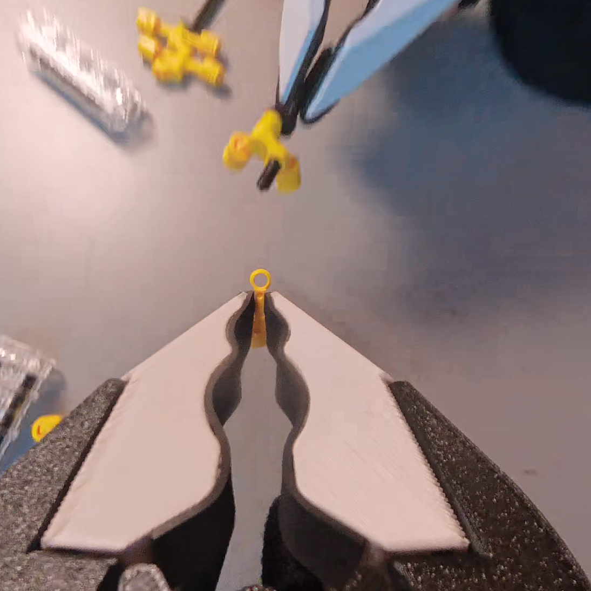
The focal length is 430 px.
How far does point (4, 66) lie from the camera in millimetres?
228

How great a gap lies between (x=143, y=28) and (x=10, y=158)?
99mm

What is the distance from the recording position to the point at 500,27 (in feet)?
0.927

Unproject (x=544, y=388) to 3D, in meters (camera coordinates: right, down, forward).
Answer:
(0.112, 0.046, 0.205)

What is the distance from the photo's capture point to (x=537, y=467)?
0.622 ft

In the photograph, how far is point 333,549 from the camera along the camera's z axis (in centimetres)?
6.5

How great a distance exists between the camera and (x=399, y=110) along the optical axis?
25.6cm

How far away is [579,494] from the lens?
18.8 cm

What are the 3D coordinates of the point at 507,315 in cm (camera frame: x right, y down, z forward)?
(9.9, 1.3, 21.7)

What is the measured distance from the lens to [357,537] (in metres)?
0.062

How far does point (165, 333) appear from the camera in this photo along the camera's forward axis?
188 mm

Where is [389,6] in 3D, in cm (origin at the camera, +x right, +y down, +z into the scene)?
(2.8, -9.1, 15.7)

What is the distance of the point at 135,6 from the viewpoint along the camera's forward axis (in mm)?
256
